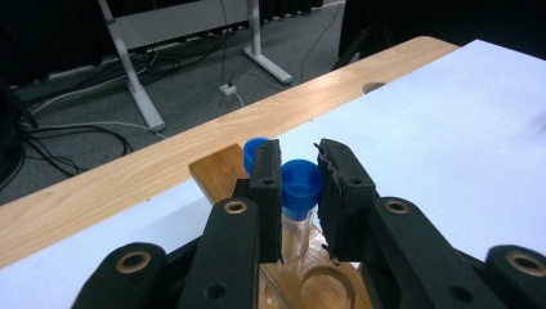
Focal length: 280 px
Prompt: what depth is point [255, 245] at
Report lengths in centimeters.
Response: That's 5.9 cm.

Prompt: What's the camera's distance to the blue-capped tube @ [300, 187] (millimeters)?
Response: Its depth is about 94 mm.

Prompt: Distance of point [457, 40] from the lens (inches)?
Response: Close to 40.0 in.

